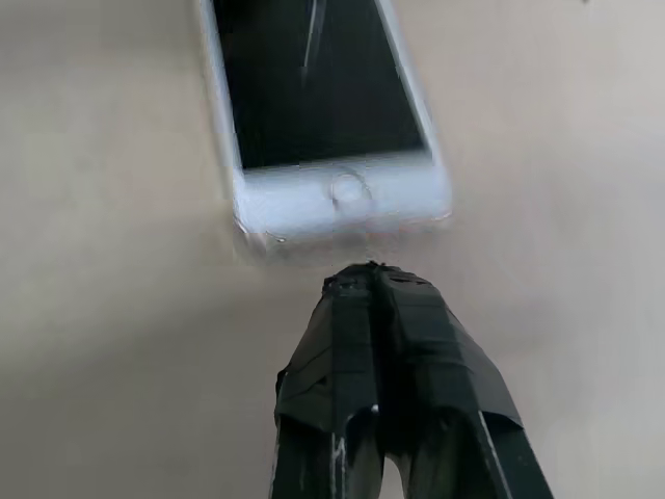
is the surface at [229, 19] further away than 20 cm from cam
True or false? false
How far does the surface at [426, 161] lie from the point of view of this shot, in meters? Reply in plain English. From where the picture was taken, the surface at [426, 161] is about 0.128 m away.
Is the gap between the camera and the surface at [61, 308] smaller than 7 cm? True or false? false
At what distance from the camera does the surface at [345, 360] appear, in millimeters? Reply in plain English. The surface at [345, 360] has a depth from the camera of 62 mm.
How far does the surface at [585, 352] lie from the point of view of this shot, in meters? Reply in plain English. From the viewpoint of this photo, the surface at [585, 352] is 0.124 m away.
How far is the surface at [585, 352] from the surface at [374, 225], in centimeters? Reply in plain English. The actual distance between the surface at [585, 352] and the surface at [374, 225] is close to 7.6 cm.
